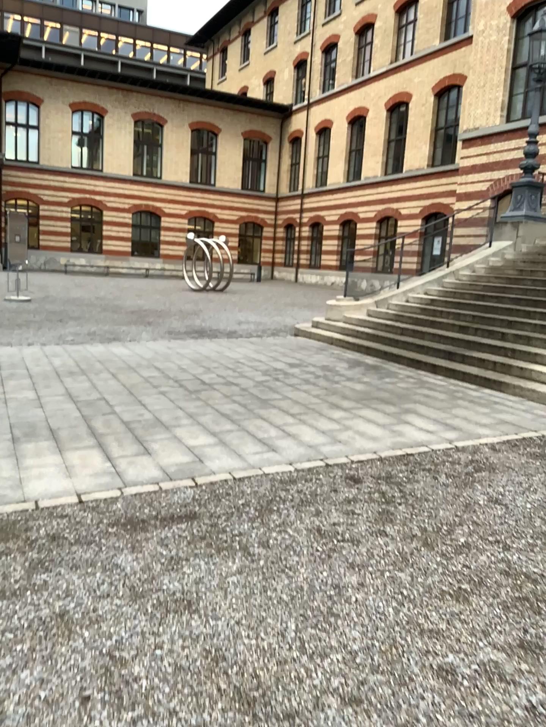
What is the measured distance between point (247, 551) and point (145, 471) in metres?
1.28

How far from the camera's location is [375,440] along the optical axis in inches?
196

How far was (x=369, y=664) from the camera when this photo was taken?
226 cm

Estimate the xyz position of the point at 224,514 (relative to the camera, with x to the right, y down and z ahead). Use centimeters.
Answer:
(-28, 93, 356)

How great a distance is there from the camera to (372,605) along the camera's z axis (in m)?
2.64

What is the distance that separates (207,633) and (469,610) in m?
1.13

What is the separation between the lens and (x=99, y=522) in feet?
11.2

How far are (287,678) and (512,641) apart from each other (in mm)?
935

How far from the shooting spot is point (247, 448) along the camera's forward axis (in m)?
4.66

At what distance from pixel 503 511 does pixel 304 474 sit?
1.31 m

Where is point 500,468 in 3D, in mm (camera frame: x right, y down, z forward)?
(1662, 823, 4426)

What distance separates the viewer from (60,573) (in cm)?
284

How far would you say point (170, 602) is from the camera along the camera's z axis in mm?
2623

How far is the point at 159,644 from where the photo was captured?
2326 mm

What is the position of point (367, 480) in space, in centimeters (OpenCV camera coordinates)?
(65, 86, 418)

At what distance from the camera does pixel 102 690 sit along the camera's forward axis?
207 centimetres
